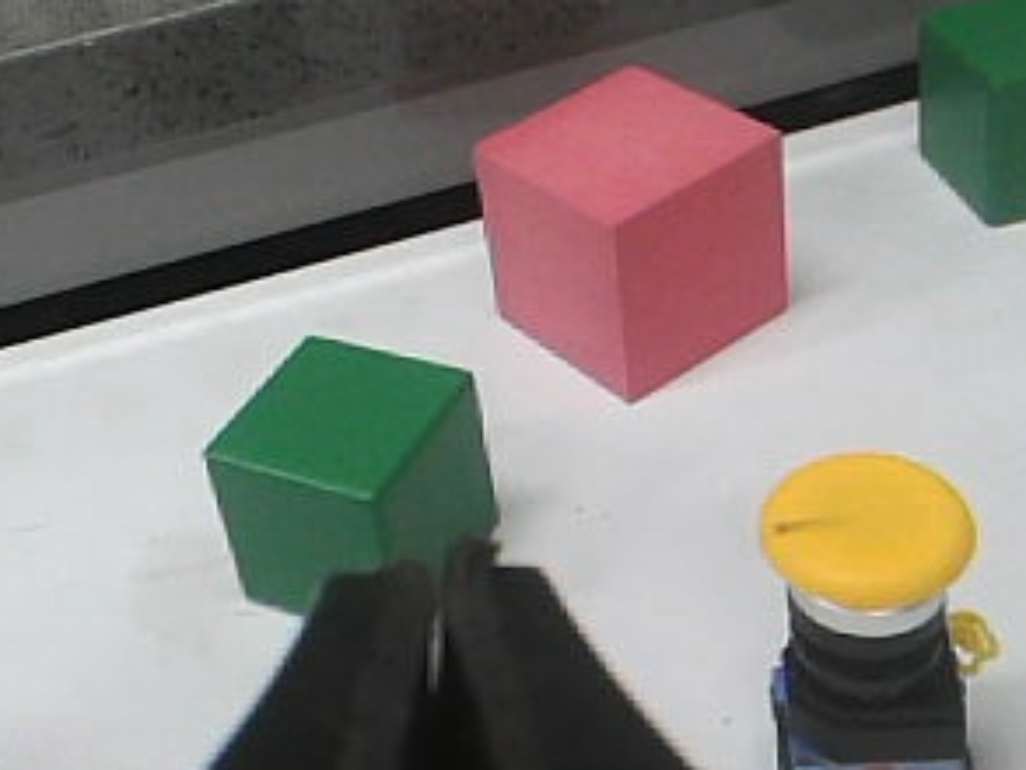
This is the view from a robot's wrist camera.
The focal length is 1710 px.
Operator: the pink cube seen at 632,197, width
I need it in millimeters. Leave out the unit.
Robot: 92
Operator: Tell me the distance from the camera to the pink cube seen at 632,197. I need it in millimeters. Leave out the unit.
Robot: 444
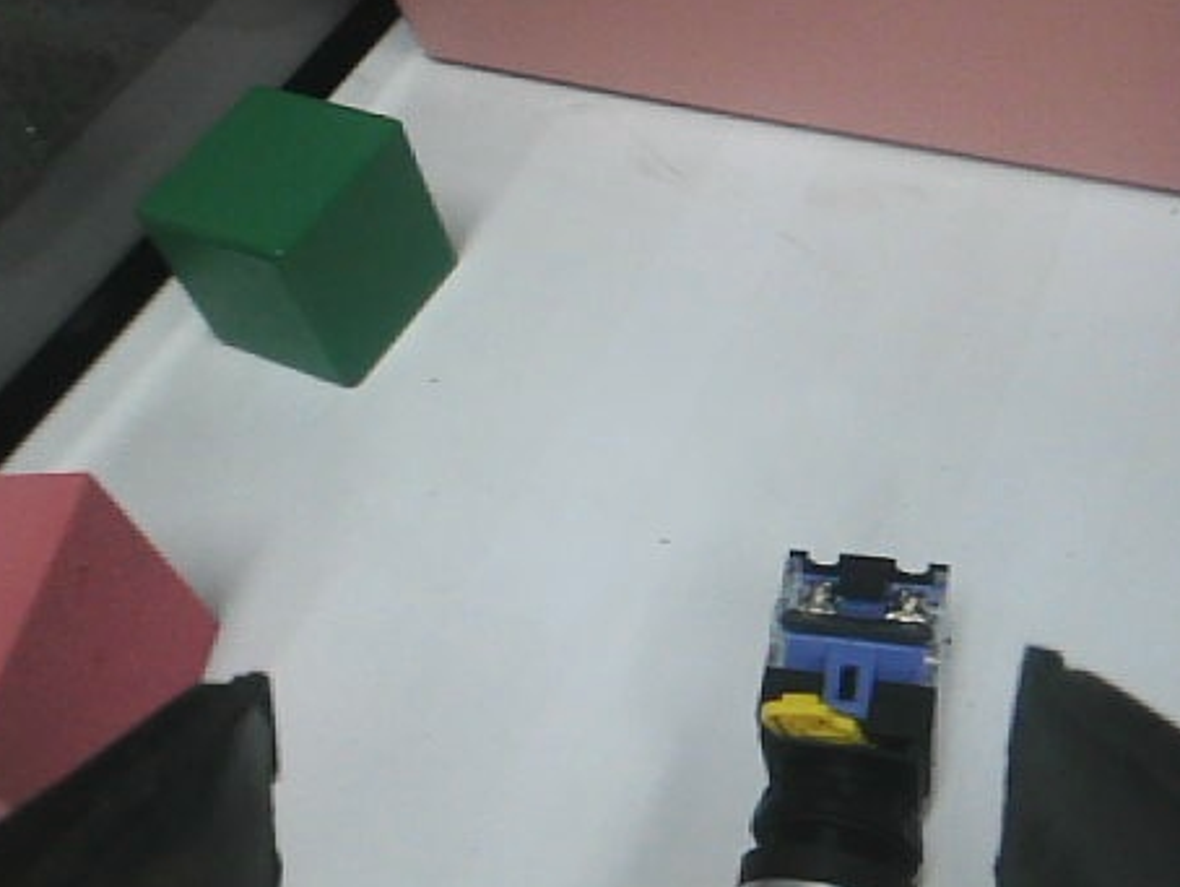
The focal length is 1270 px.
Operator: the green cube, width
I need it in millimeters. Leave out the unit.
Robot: 66
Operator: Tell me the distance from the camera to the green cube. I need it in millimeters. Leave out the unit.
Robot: 293
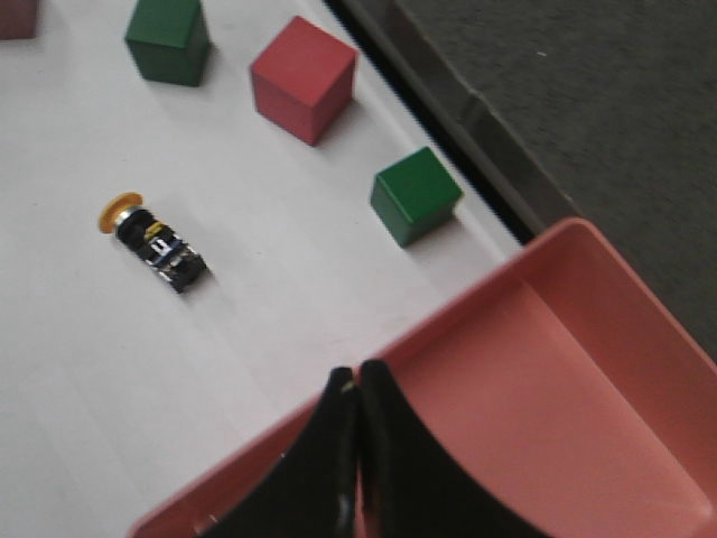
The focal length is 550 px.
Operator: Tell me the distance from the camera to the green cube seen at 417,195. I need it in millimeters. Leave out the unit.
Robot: 399
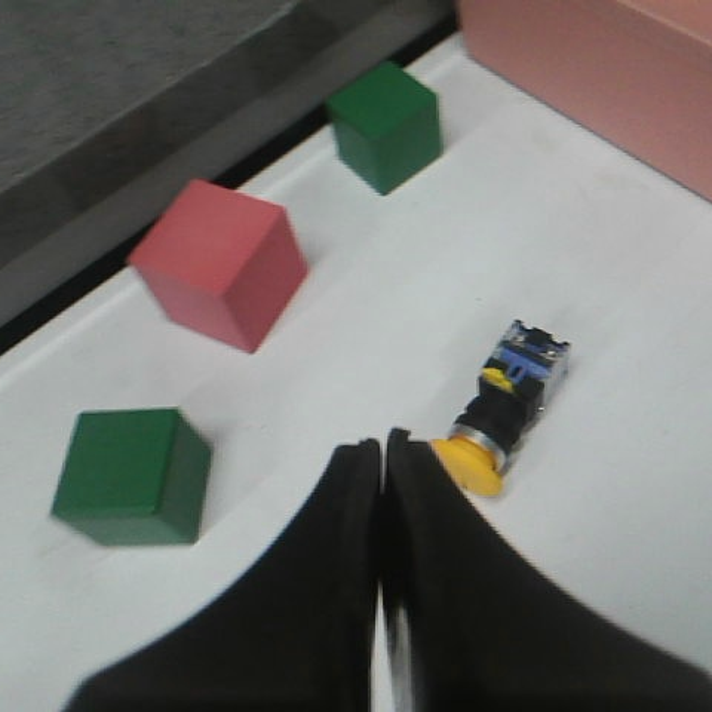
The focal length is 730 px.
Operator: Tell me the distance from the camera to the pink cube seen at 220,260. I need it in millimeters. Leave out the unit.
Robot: 364
